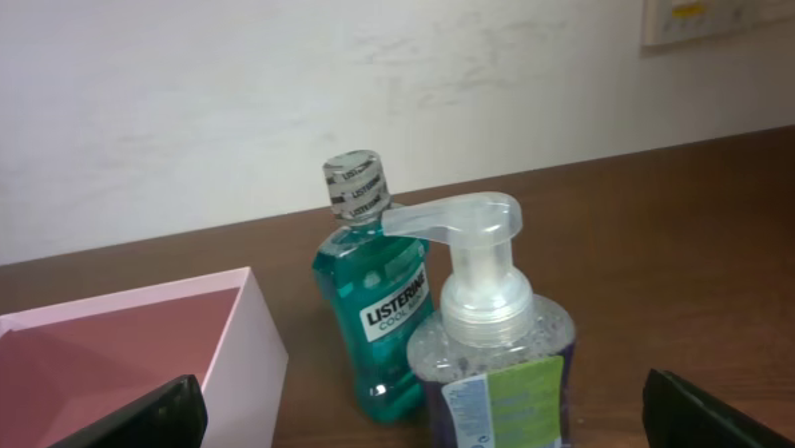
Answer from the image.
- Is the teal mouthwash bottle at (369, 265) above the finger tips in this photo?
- Yes.
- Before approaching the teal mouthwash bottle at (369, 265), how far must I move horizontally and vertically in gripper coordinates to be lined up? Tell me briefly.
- Shift 0.9 in left and 1.6 in down.
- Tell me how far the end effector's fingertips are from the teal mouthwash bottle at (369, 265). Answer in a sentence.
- The distance from the fingertips to the teal mouthwash bottle at (369, 265) is 5.7 in.
